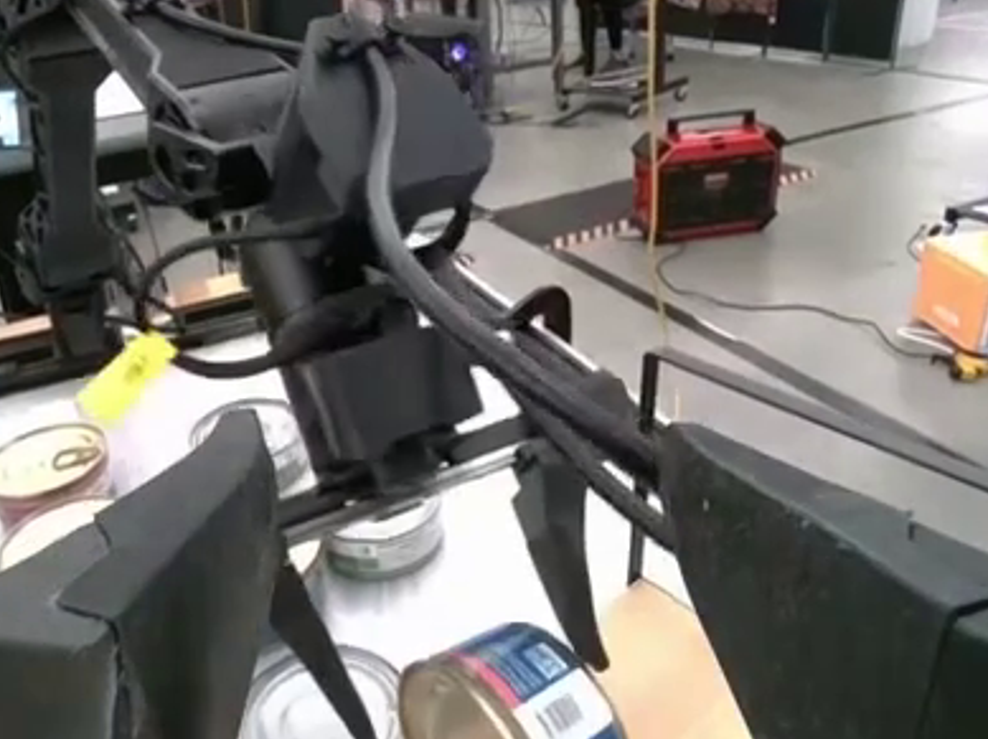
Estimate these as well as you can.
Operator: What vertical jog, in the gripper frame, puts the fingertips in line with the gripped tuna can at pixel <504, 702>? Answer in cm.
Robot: down: 16.4 cm
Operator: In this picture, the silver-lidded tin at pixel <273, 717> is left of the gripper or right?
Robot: left
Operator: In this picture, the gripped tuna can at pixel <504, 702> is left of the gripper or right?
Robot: right
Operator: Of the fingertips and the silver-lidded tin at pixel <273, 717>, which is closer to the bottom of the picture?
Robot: the silver-lidded tin at pixel <273, 717>
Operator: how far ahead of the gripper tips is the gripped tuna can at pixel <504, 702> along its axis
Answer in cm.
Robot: 11.5 cm
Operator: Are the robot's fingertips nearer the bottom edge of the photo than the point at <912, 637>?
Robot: no
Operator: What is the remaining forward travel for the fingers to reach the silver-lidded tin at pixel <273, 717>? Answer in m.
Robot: 0.197 m
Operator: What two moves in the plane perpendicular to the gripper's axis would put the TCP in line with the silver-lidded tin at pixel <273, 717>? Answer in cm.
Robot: left: 7.0 cm and down: 25.8 cm
